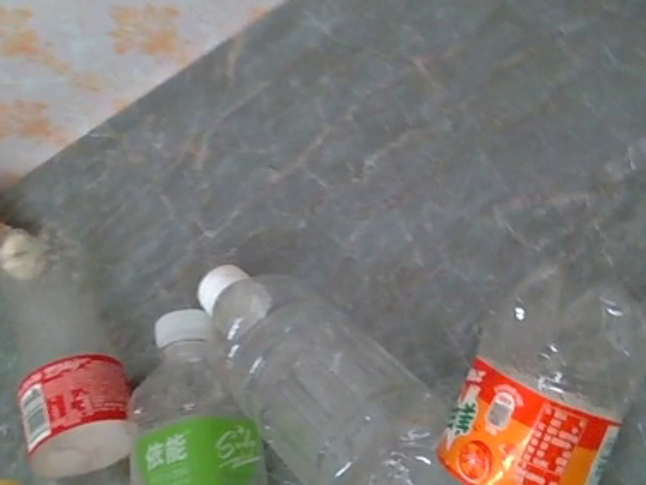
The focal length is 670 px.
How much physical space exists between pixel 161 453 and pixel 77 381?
0.296 feet

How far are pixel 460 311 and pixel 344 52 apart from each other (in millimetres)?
185

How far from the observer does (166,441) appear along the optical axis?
12.64 inches

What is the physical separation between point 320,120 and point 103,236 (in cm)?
19.5

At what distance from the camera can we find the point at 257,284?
1.085ft

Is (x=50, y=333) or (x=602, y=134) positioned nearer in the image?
(x=602, y=134)

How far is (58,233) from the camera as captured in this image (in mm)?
530

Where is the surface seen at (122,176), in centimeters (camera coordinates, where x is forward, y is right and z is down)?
(50.4, -14.8, -4.8)

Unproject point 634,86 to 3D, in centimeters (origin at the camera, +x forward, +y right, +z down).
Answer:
(29.8, 14.2, -7.1)

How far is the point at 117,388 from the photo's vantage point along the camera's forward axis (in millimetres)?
395

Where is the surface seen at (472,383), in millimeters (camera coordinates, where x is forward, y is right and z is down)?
(252, 57, 54)

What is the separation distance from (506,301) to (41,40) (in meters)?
0.38

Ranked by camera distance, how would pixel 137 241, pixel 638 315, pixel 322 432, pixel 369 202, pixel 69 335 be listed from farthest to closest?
1. pixel 137 241
2. pixel 69 335
3. pixel 369 202
4. pixel 322 432
5. pixel 638 315

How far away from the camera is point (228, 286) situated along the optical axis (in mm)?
352

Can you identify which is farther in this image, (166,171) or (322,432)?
(166,171)

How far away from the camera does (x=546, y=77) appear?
32.6cm

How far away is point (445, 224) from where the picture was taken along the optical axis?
334mm

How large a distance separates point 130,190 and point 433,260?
0.26 metres

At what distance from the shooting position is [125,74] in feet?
1.68

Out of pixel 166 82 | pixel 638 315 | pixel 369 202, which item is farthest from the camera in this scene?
pixel 166 82

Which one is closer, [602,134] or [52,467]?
[602,134]

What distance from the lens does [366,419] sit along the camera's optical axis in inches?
9.87

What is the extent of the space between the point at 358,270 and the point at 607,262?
128 mm
